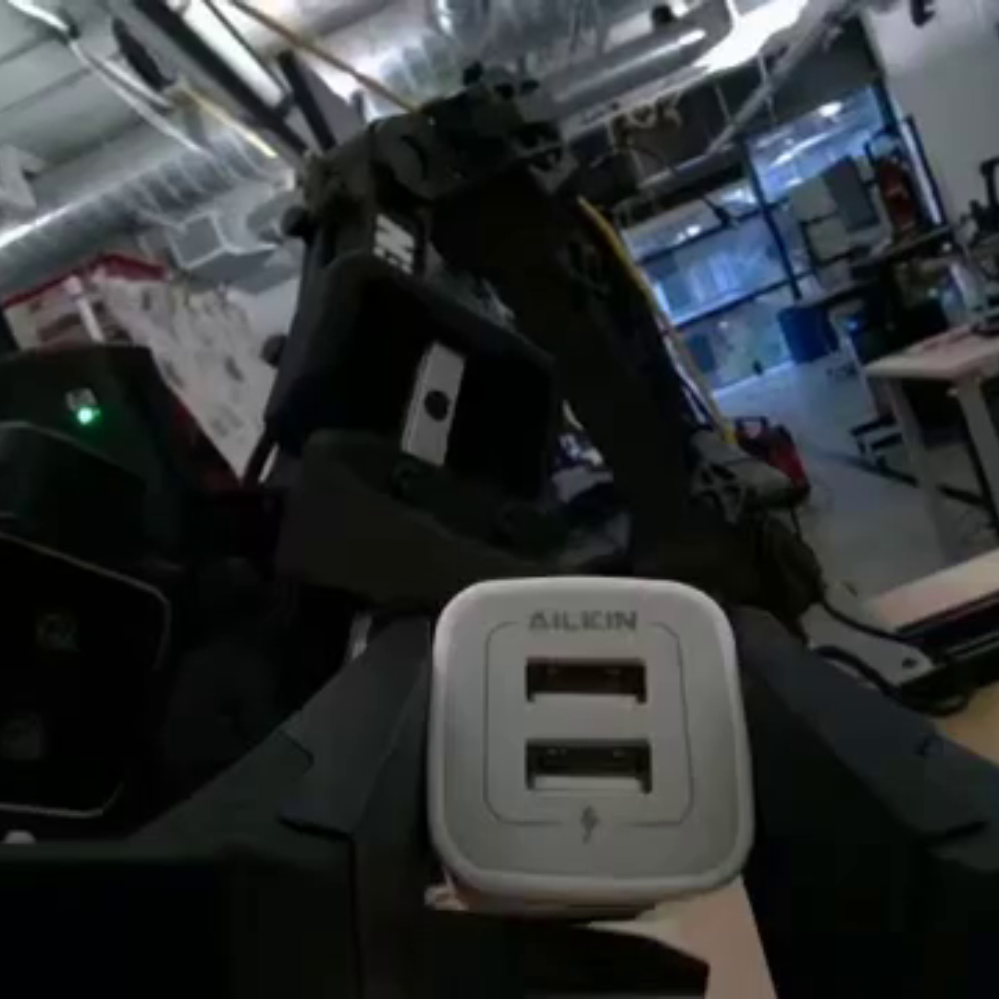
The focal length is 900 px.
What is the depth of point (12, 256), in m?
3.876
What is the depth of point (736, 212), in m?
4.809
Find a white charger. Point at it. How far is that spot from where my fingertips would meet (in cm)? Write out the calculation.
Where the fingertips would meet: at (576, 654), depth ~ 10.9 cm
White charger: at (586, 767), depth ~ 8.7 cm
Ahead = object depth - fingertip depth = 8.7 - 10.9 = -2.2 cm
Right of the fingertips ~ -0.1 cm
Down from the fingertips ~ 0.7 cm
Straight-line distance = sqrt(ahead**2 + right**2 + down**2) = sqrt((-2.2)**2 + (-0.1)**2 + 0.7**2) = 2.3 cm
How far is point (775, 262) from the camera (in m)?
4.787
